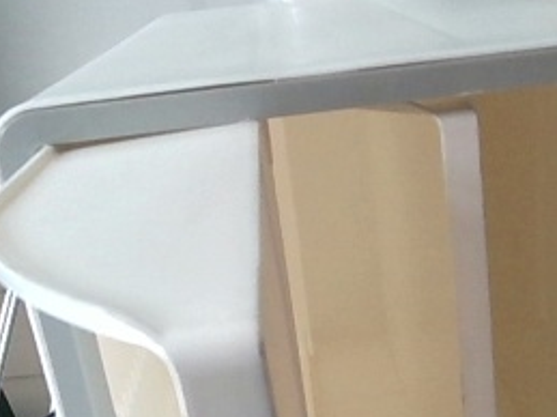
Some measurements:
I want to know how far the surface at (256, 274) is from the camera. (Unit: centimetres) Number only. 13.1
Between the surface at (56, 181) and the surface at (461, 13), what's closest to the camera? surface at (56, 181)
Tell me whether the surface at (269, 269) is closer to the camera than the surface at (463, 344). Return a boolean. true
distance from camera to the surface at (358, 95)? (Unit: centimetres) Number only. 24.7
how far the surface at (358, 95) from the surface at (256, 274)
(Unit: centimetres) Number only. 12.7
